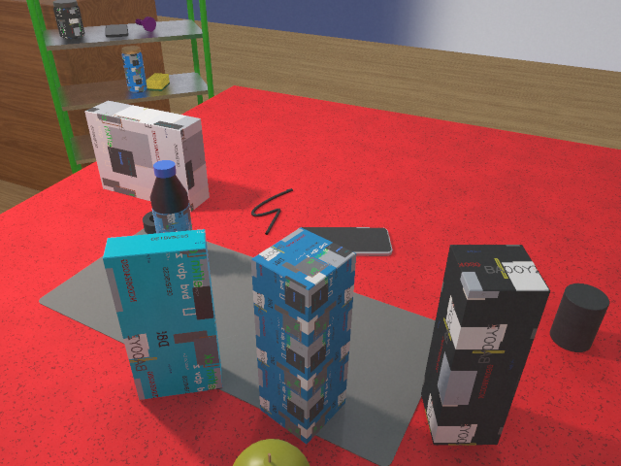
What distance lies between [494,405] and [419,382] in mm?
118

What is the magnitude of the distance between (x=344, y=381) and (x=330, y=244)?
0.171 metres

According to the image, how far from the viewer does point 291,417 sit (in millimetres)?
548

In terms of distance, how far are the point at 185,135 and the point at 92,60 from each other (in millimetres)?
1535

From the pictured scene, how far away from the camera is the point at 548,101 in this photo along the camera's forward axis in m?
3.669

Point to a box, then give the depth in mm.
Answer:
[144,145], 902 mm

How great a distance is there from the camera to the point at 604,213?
3.129ft

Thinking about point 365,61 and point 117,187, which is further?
point 365,61

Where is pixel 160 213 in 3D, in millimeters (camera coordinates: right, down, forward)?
(-214, -28, 750)

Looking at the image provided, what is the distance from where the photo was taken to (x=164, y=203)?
740mm

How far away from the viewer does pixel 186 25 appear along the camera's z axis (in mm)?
1916

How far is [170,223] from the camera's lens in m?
0.759

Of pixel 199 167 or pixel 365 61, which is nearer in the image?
pixel 199 167

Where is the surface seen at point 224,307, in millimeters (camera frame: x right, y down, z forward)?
(-119, 103, 729)

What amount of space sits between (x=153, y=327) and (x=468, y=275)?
31.7cm

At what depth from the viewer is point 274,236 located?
87.9 cm

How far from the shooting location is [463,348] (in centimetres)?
47.3

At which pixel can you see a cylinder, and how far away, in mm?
[578,317], 640 mm

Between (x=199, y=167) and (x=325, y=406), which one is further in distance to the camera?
(x=199, y=167)
